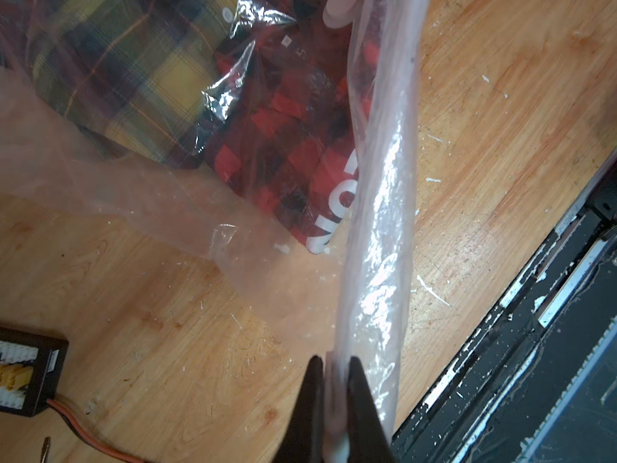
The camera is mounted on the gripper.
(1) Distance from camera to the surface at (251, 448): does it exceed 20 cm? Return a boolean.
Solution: True
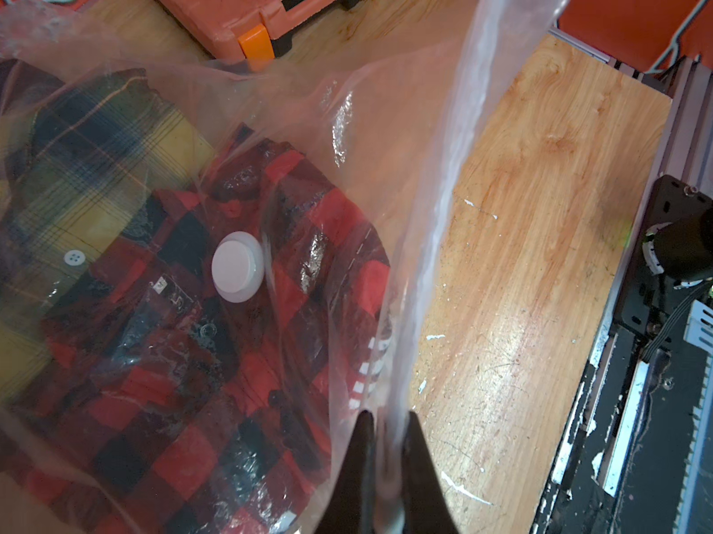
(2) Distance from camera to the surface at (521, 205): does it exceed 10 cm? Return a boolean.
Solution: True
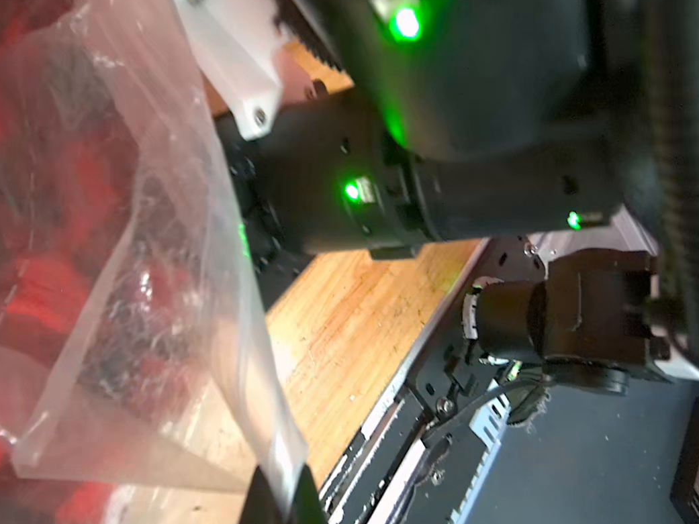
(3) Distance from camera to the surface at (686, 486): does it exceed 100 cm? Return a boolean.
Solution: False
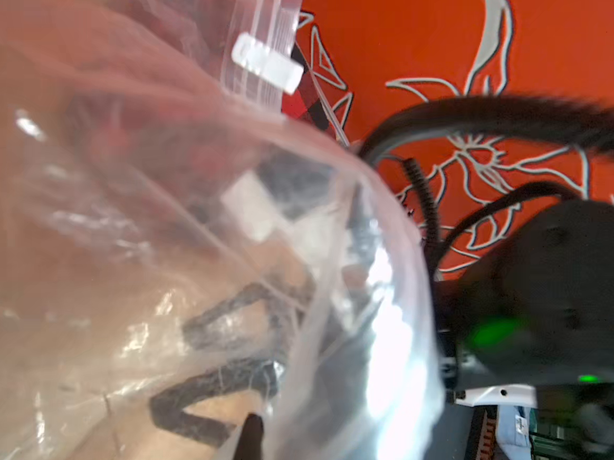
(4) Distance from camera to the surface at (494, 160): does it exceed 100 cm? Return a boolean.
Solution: False
